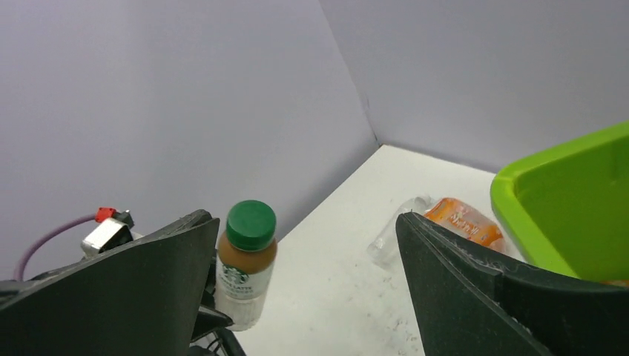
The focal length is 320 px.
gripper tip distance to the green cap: 12 cm.
